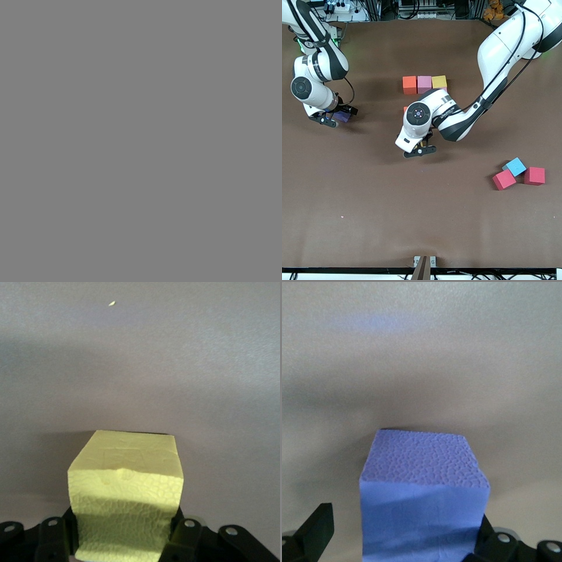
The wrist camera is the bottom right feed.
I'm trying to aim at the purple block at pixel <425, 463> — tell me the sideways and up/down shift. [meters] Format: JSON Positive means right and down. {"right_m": 0.016, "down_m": -0.044}
